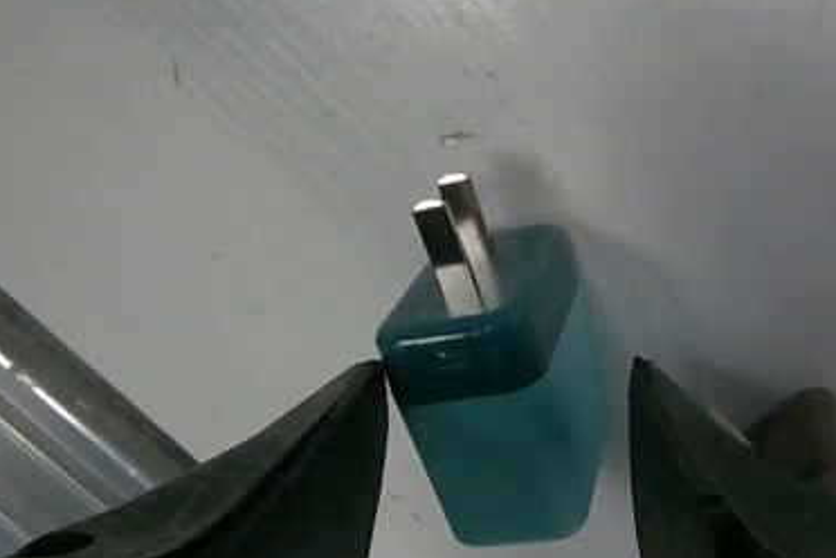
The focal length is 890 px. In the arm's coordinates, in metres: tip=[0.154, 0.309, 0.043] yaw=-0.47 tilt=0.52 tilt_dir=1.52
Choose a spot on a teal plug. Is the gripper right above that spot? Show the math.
Teal plug: pixel (488, 336)
Going straight down, the gripper lands at: (503, 383)
Offset right in the image: about 0.001 m
Offset up in the image: about 0.013 m
Image right, in the arm's axes = (cos(yaw), sin(yaw)) = (cos(-0.47), sin(-0.47)) = (0.892, -0.453)
Image up, in the arm's axes = (-sin(yaw), cos(yaw)) = (0.453, 0.892)
Move = offset right * image right + offset up * image up = 0.001 * (0.892, -0.453) + 0.013 * (0.453, 0.892) = (0.007, 0.011) m
Goal = tip + move = (0.154, 0.309) + (0.007, 0.011) = (0.161, 0.320) m
Length of the move = sqrt(0.007^2 + 0.011^2) = 0.013 m
Lined up (within 0.02 m)? 0.013 < 0.02, so yes
